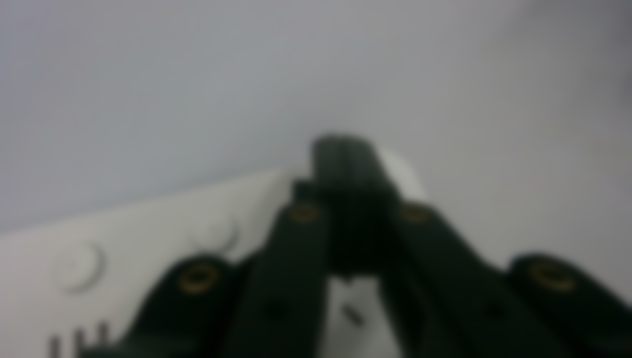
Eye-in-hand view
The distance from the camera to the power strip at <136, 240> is 10.3 cm.
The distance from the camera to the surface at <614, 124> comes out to 16.9 cm.
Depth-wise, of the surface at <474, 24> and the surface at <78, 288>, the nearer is the surface at <78, 288>.
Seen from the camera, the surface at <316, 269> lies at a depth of 5.9 cm.
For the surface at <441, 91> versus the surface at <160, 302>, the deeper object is the surface at <441, 91>.
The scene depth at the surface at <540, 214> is 14.6 cm.
